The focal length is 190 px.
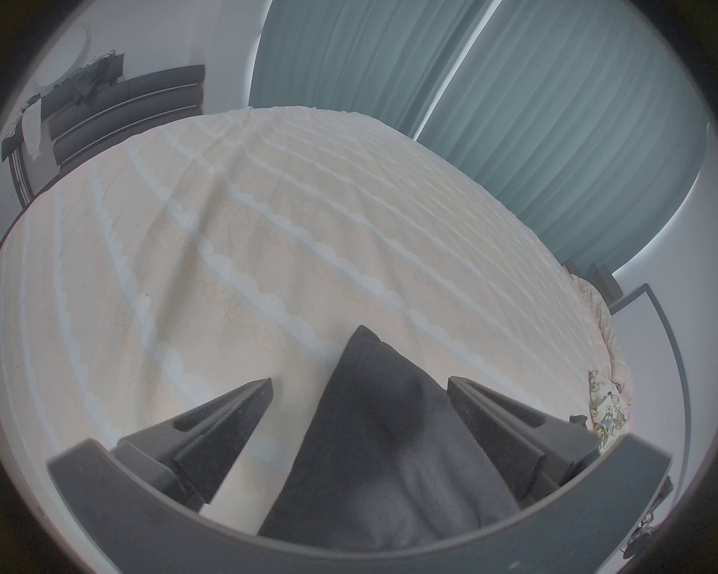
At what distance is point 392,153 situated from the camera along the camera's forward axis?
47.5cm

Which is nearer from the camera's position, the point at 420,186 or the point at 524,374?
the point at 524,374

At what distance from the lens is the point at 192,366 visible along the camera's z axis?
96 mm

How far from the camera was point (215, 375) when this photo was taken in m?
0.099

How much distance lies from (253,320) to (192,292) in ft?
0.177

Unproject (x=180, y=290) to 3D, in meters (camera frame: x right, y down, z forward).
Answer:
(-0.130, 0.002, 0.113)

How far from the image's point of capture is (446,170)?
24.39 inches

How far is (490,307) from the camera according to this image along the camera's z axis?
0.242 m

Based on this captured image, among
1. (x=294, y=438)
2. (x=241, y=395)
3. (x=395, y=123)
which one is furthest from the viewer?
(x=395, y=123)

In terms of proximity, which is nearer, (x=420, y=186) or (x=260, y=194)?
(x=260, y=194)

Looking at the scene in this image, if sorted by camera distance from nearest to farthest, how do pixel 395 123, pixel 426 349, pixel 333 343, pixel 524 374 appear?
pixel 333 343
pixel 426 349
pixel 524 374
pixel 395 123

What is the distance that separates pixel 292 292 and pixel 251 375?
0.069 metres

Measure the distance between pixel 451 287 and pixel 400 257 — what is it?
0.076 meters

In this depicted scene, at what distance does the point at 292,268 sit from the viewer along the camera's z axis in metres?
0.163

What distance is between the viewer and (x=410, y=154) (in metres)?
0.560

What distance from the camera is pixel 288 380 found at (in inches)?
4.56

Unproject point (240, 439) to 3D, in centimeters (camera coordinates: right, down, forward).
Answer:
(-4.9, 6.3, 6.1)

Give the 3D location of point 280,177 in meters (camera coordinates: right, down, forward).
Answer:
(-0.104, -0.148, 0.231)

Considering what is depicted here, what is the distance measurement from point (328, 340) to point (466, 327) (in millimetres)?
158

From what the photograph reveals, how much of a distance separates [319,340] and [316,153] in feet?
1.108

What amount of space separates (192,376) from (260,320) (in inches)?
2.35

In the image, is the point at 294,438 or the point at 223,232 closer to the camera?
the point at 294,438

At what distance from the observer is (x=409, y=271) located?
0.710 feet
